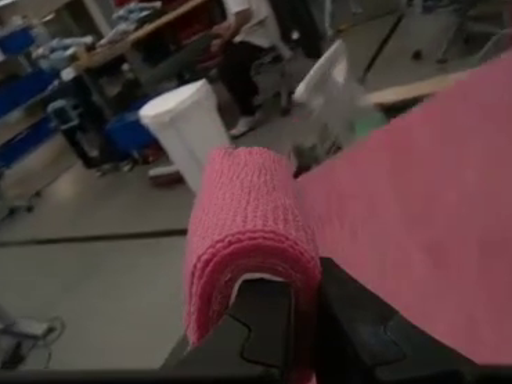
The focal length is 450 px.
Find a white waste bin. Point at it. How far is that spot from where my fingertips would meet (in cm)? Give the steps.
Where the fingertips would meet: pixel (301, 279), depth ≈ 11.0 cm
White waste bin: pixel (181, 115), depth ≈ 251.4 cm
Forward = object depth - fingertip depth = 251.4 - 11.0 = 240.4 cm
Right of the fingertips ≈ -45.0 cm
Down from the fingertips ≈ -49.5 cm
Straight-line distance = √(forward² + right² + down²) = √(240.4² + (-45.0)² + (-49.5)²) = 249.5 cm
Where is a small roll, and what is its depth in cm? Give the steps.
Position in the image: (249, 237)
Edge pixels: (185, 275), (318, 278)
Apparent size = √((318 - 185)² + (278 - 275)²) = 133 px
Physical size ≈ 2.7 cm
Depth = focal length · physical size / apparent size = 450 · 2.7 / 133 = 9.1 cm
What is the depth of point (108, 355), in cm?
188.4
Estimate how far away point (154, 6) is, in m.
3.690
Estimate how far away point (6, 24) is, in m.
5.088
